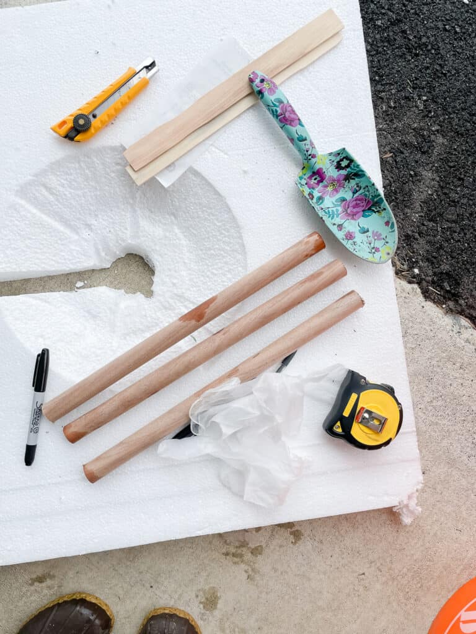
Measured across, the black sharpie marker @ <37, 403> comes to 0.012 m.
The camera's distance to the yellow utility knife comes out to 0.814 m.
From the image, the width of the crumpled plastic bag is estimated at 0.139 m.
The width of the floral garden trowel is 0.072 m.
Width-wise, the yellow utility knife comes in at 0.033 m.
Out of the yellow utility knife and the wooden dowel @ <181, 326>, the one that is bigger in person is the wooden dowel.
